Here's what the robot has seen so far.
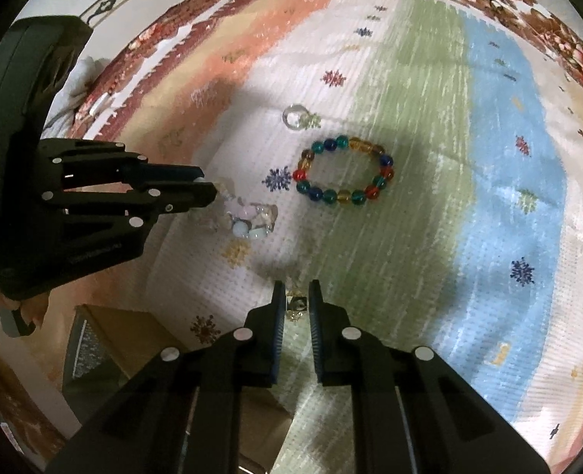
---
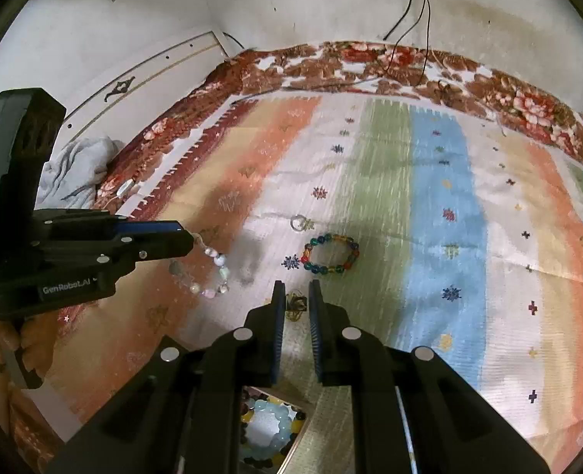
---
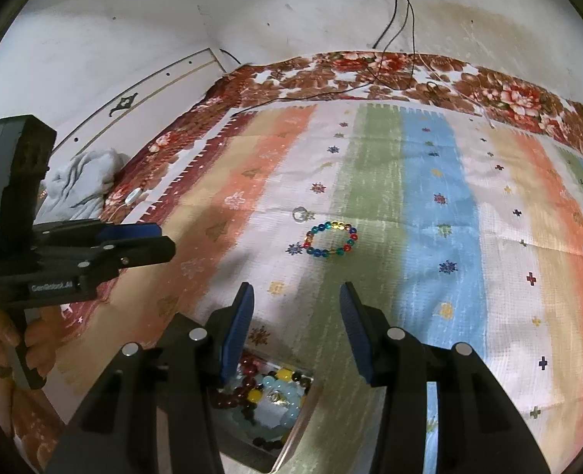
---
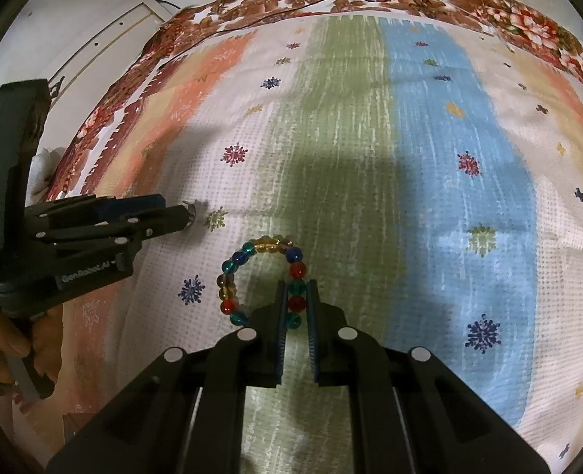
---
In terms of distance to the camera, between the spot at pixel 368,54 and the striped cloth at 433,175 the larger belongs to the spot at pixel 368,54.
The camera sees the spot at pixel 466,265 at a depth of 4.4in.
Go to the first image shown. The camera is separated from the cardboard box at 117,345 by 3.7in.
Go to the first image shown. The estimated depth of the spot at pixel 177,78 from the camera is 9.7in.
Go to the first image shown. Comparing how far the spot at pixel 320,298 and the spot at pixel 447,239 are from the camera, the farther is the spot at pixel 447,239.
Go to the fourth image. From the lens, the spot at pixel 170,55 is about 16.7in away.
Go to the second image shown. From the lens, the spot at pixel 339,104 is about 19.6in away.
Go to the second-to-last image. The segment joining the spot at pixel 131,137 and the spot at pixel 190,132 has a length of 11.4in.
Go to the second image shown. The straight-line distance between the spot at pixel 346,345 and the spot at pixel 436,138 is 18.3in.
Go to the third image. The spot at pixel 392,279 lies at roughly 9.7in from the camera.
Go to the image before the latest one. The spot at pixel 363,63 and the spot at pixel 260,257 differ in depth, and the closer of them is the spot at pixel 260,257.
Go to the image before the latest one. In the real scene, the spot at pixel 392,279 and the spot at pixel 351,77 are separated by 29.0in, point to point.
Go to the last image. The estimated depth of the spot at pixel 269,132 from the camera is 7.7in.
